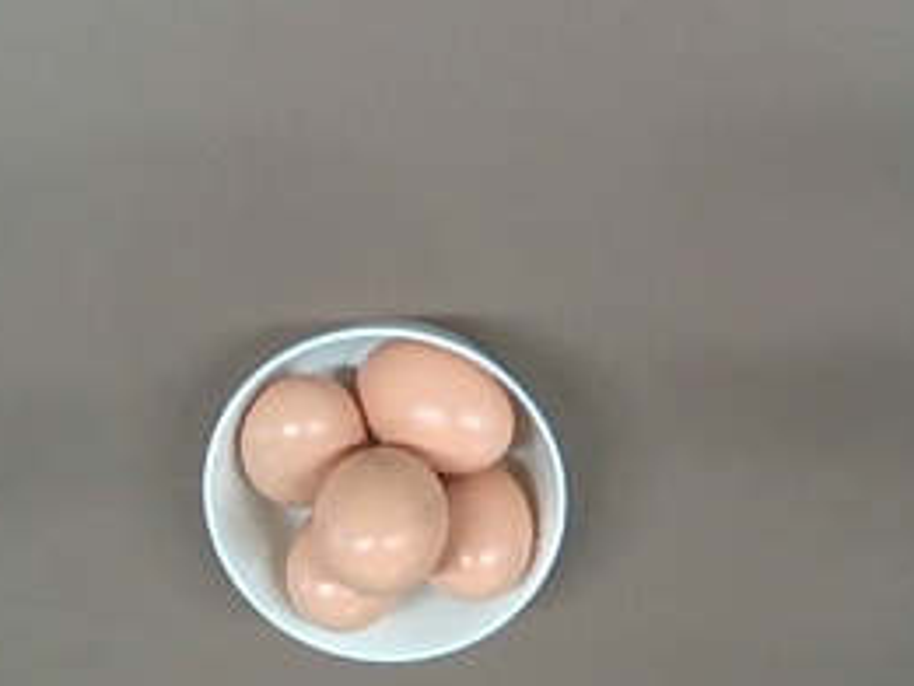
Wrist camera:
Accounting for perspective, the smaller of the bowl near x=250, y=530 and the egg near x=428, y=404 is the egg.
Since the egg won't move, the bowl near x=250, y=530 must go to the right in the image to meet it.
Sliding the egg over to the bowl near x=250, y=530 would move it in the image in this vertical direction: down.
